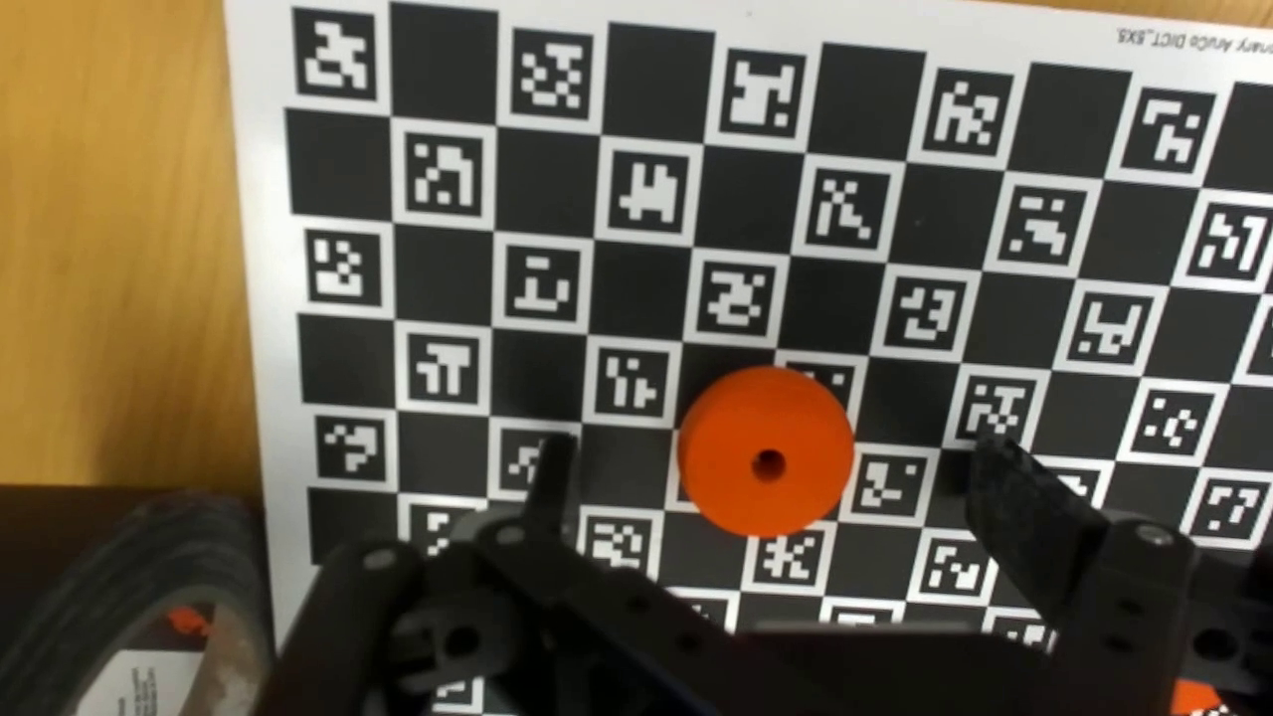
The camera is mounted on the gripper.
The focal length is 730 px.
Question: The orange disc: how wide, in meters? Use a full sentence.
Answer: The orange disc has a width of 0.037 metres.

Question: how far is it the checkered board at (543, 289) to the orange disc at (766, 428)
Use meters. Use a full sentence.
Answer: Measured in 3D, the distance from the checkered board to the orange disc is 0.053 metres.

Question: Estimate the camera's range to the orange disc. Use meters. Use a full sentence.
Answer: From the lens, the orange disc is about 0.149 metres away.

